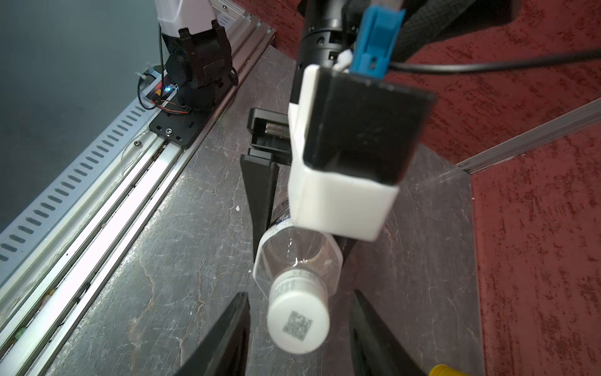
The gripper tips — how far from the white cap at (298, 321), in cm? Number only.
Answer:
0.6
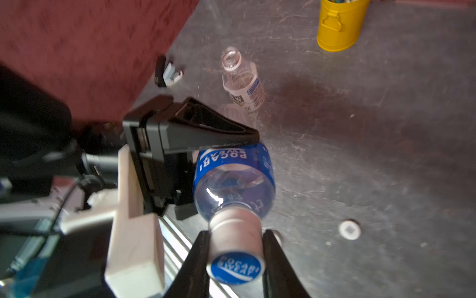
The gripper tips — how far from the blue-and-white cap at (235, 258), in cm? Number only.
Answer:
1.8
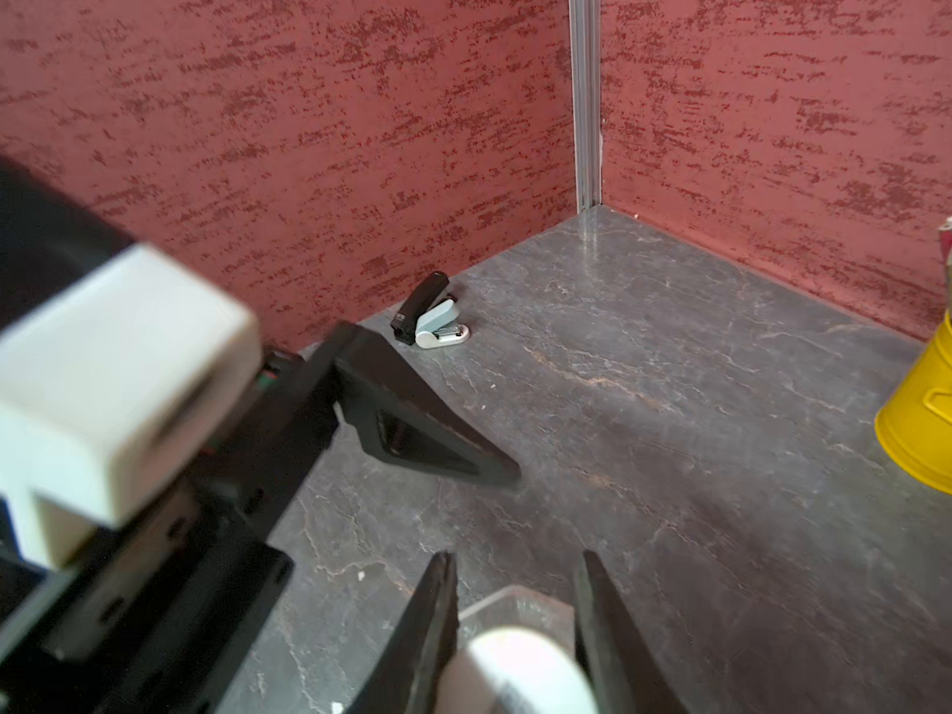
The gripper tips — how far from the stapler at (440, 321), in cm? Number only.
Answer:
41.9
